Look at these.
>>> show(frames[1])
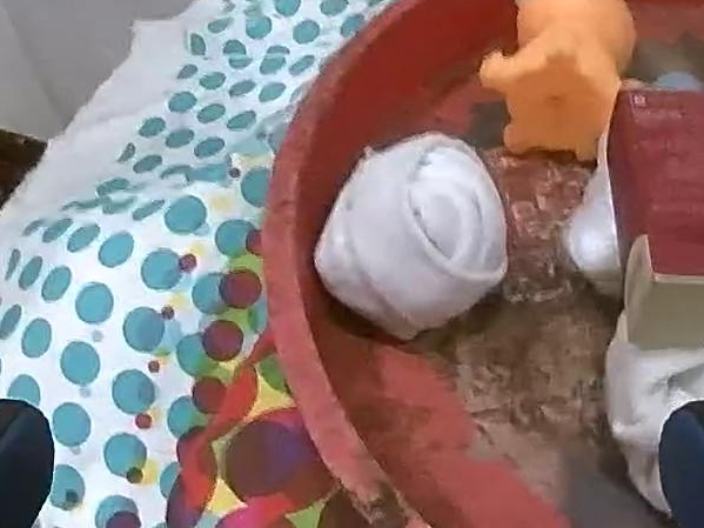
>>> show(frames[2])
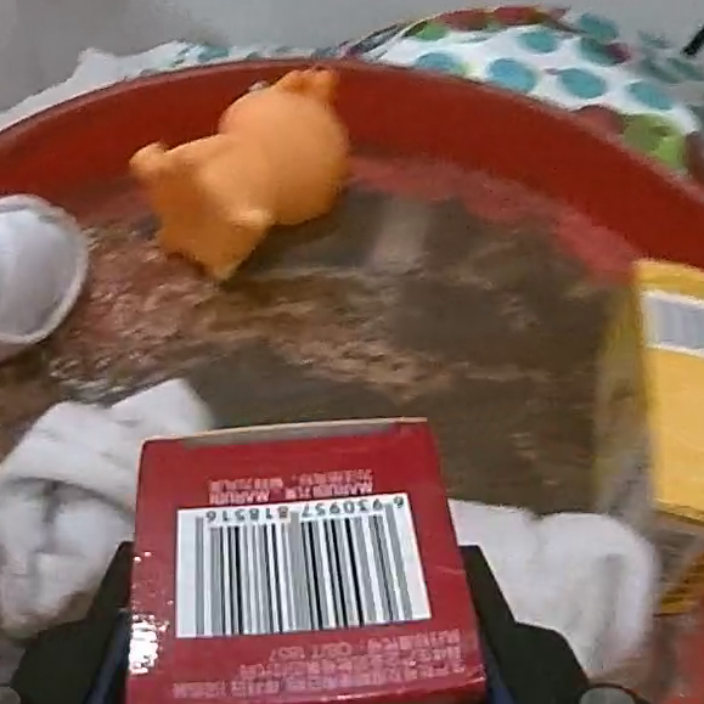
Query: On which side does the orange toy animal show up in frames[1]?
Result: Right.
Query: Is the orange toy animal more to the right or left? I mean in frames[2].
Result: Left.
